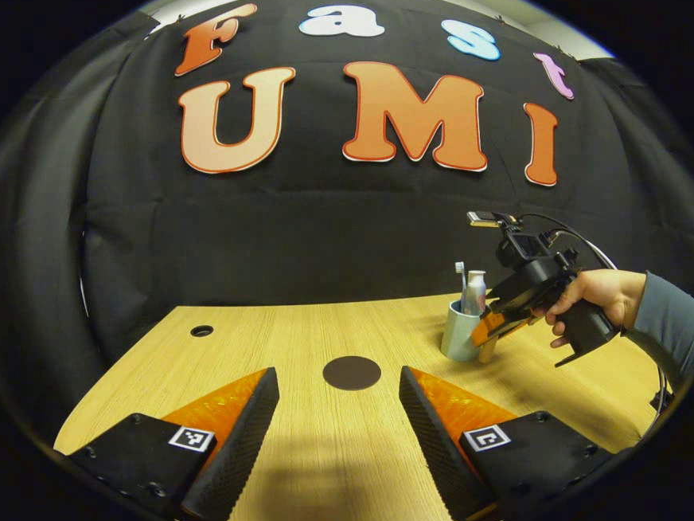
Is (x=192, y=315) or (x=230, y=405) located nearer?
(x=230, y=405)

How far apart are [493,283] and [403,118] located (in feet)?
2.06

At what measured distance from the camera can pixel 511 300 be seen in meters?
0.27

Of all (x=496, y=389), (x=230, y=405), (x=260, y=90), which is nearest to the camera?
(x=230, y=405)

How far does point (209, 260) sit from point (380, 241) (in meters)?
0.45

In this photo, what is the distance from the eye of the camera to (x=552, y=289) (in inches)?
9.82

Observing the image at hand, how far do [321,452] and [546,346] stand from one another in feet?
1.69

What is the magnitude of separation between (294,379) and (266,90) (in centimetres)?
71.1

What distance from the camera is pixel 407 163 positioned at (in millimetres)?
577

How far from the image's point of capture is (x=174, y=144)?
47.8cm

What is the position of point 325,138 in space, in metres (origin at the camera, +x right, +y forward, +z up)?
(-0.049, 0.533, 0.326)

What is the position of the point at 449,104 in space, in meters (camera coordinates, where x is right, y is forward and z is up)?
(0.274, 0.516, 0.471)

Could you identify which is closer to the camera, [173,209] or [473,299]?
[473,299]

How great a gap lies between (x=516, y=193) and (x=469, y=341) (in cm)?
56.1

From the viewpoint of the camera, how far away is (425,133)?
548 millimetres

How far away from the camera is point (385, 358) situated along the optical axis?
0.44m

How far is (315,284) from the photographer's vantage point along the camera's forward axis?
2.195ft

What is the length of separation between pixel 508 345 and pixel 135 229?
993 millimetres

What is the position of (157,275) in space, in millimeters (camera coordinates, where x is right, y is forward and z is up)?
(-556, 595, -43)

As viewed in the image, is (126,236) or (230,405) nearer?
(230,405)

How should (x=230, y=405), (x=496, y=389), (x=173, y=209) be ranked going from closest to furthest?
(x=230, y=405)
(x=496, y=389)
(x=173, y=209)

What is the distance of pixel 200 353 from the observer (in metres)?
0.42

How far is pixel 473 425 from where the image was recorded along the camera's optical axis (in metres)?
0.07
